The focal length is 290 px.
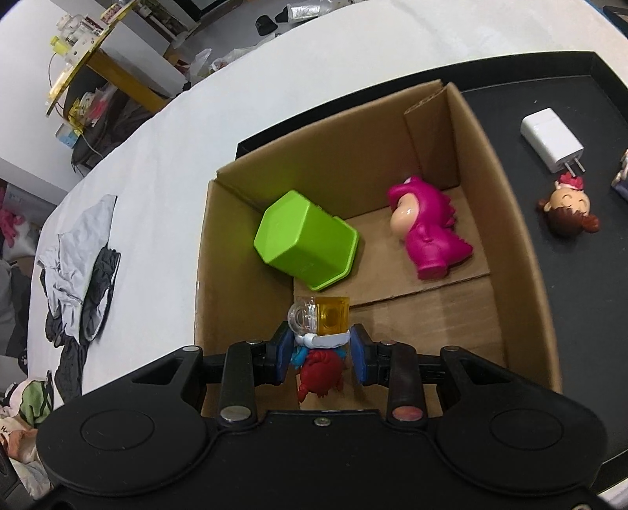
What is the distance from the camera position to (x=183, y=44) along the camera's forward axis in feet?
6.313

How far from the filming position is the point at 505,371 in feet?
0.225

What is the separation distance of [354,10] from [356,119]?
369 mm

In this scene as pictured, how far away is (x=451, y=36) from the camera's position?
9.75 inches

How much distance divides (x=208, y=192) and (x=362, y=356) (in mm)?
130

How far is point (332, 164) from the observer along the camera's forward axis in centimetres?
16.9

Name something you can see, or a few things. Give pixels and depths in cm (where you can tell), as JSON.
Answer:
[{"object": "open cardboard box", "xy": [506, 220], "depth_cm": 10.2}, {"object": "black tray", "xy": [589, 283]}, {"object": "white charger plug", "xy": [552, 141], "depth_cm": 15.8}, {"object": "green hexagonal cup", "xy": [306, 239], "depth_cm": 16.8}, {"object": "small toy", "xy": [320, 365], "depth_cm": 12.9}]

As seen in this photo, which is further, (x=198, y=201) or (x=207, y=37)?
(x=207, y=37)

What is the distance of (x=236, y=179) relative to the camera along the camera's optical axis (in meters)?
0.173

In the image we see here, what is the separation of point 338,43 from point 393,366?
0.401 m

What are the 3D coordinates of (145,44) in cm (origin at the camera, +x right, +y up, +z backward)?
(-102.6, 123.6, -110.4)

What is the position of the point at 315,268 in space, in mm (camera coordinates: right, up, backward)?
(-5, -6, -184)

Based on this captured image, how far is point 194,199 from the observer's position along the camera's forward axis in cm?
33.9

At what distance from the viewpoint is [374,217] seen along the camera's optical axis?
0.209m

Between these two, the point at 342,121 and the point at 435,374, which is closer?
the point at 435,374

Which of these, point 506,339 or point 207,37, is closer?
point 506,339

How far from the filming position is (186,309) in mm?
289

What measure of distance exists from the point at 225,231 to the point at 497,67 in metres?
0.274
